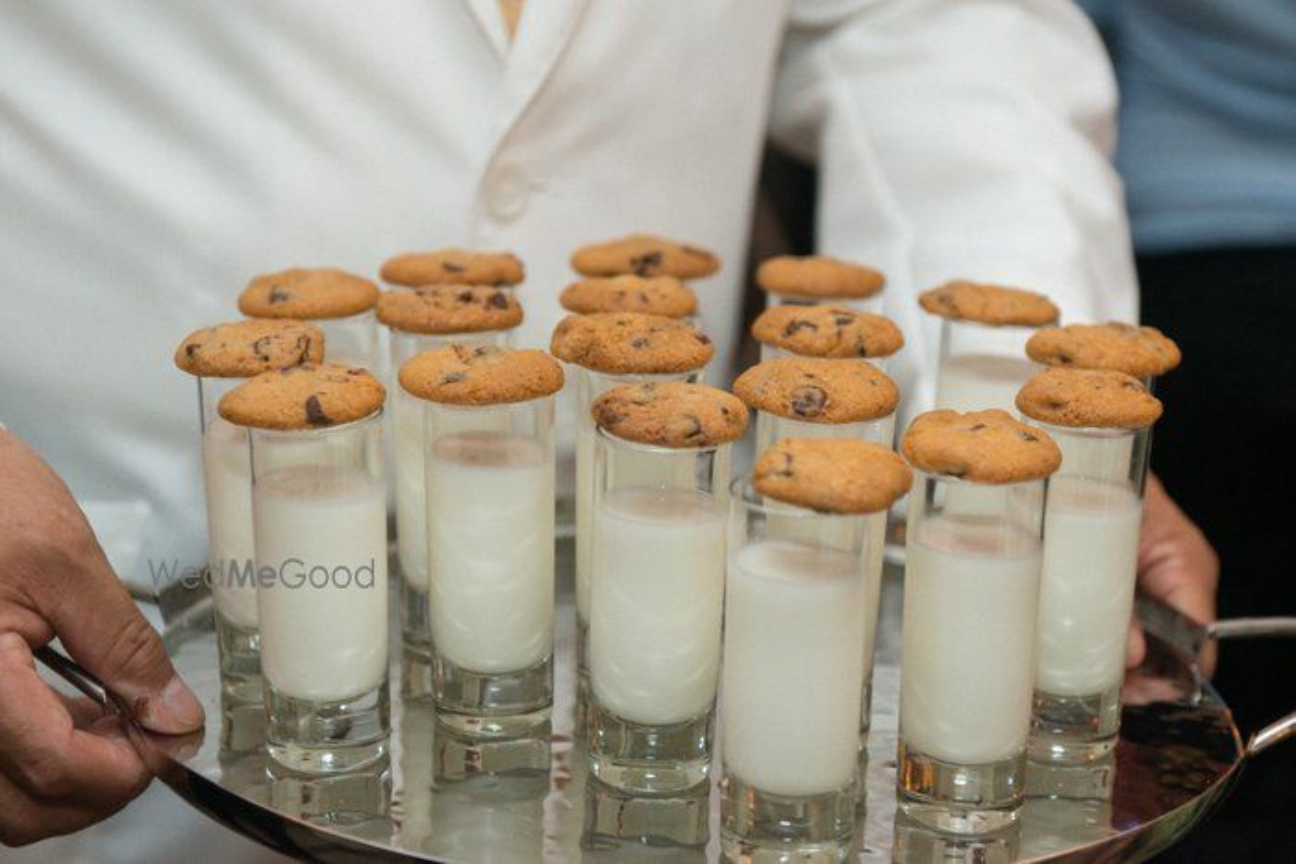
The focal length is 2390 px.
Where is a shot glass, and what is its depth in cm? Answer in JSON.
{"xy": [878, 543], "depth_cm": 67.1}
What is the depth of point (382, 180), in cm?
88.4
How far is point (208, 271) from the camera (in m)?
0.862
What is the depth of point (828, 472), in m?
0.615
